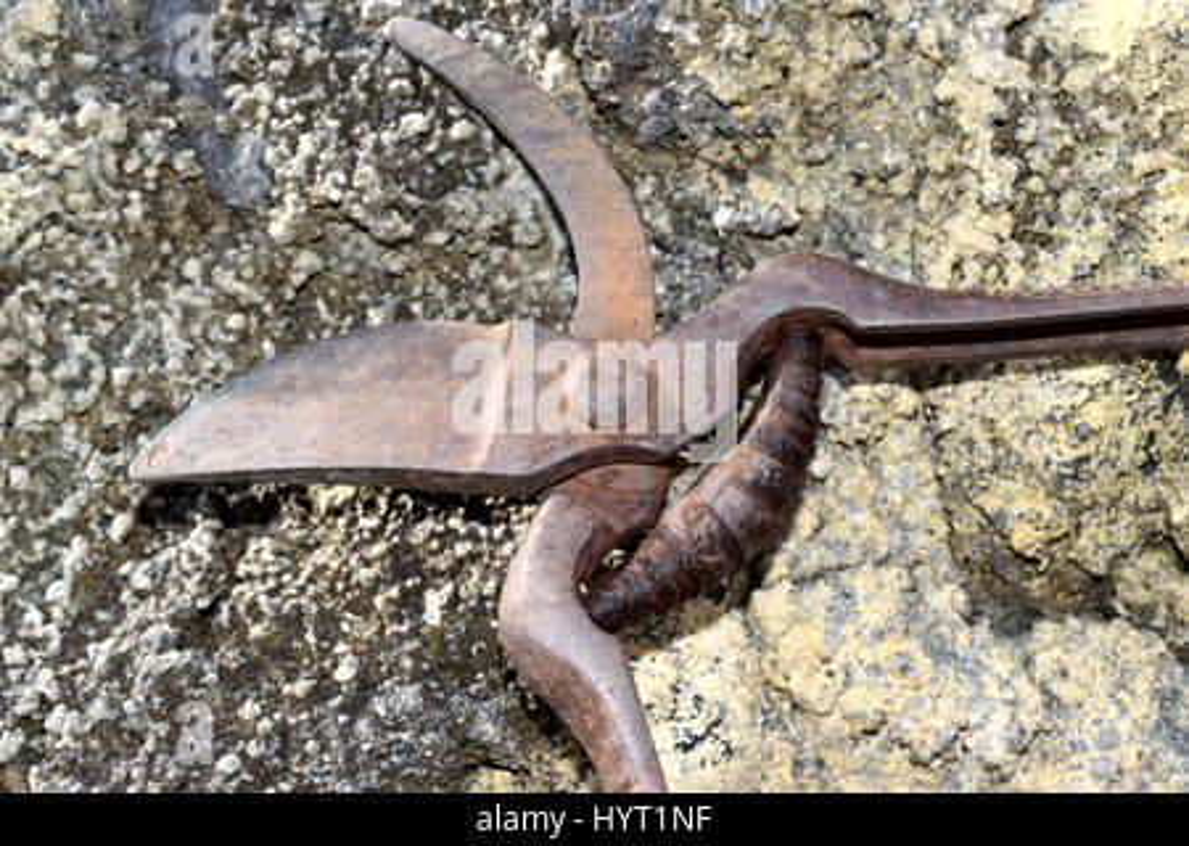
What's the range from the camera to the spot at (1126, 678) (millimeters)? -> 384mm from the camera.
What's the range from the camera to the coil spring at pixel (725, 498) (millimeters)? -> 364mm from the camera.
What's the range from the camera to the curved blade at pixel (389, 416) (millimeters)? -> 358mm from the camera.
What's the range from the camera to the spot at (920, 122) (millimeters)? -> 387mm from the camera.
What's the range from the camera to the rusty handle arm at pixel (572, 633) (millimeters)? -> 351mm from the camera.
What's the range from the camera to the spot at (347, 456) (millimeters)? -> 355mm from the camera.
